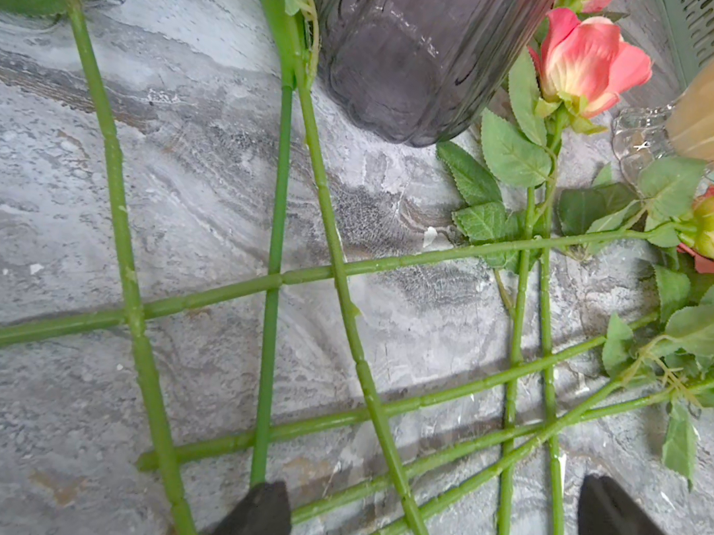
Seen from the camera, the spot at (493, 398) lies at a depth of 0.214 m.
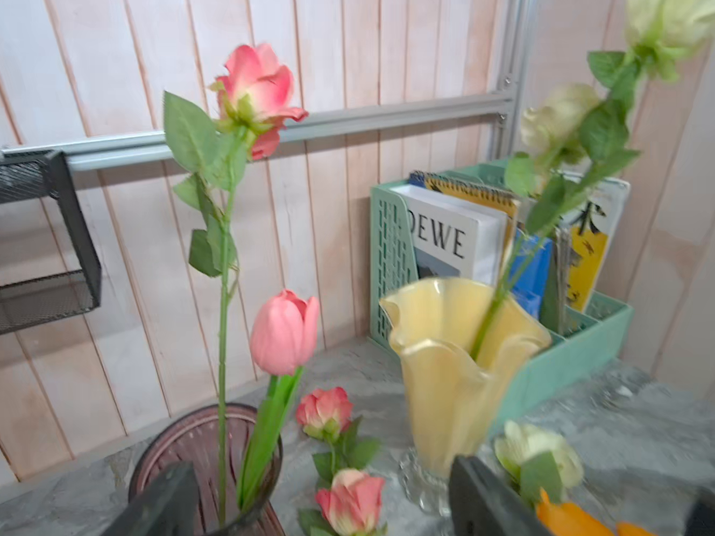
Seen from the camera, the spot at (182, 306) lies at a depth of 0.510 m.
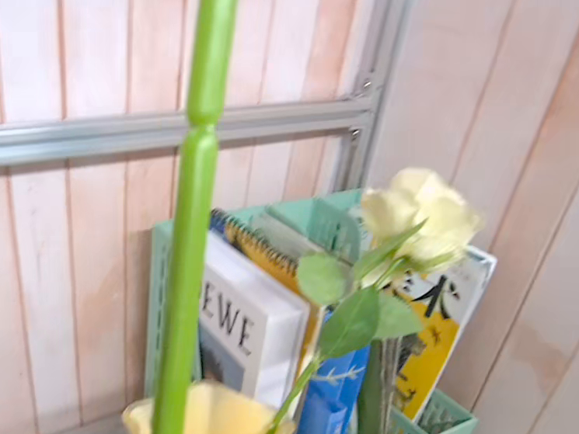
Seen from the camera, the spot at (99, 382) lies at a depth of 0.661 m.
